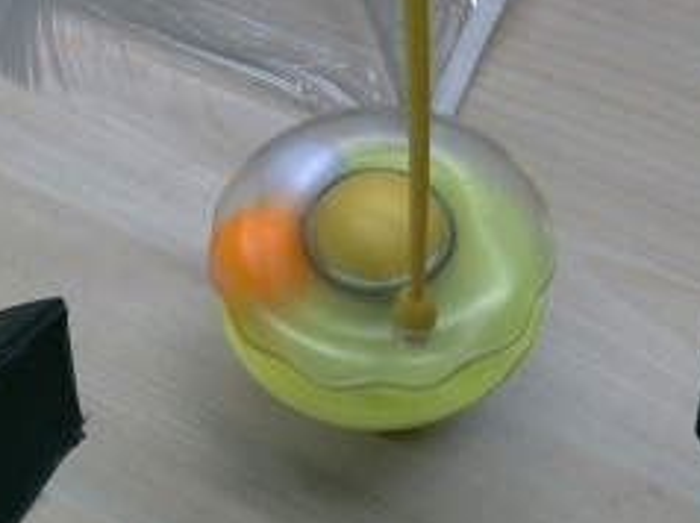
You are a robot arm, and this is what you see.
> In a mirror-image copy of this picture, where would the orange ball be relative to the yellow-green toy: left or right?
Right
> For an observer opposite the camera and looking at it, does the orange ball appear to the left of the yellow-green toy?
No
